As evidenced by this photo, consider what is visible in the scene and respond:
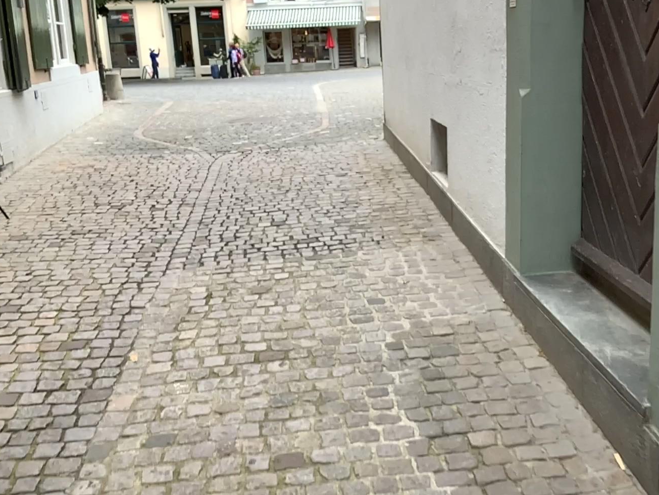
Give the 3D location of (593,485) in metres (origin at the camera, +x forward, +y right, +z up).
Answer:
(2.29, 0.76, -0.68)

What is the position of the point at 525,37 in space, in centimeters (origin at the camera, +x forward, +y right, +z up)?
(328, 81, 86)

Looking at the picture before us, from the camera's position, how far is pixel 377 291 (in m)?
3.95

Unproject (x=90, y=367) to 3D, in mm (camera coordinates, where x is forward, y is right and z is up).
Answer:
(3356, -979, -492)

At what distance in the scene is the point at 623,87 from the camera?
9.44 feet

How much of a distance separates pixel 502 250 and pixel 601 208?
55 cm

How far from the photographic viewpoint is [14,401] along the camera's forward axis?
311 centimetres

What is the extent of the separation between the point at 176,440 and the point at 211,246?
89.4 inches

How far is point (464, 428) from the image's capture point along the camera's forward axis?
8.72ft

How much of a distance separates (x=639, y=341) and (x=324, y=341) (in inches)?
52.2

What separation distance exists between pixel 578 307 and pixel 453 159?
1963 millimetres

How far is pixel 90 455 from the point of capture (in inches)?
107

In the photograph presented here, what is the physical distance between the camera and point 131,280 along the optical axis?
4395 millimetres

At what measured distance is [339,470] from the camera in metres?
2.49

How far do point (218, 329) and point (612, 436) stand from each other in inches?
71.2

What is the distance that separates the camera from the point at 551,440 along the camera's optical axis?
2.55 m

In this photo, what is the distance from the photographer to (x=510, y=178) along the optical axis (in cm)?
344
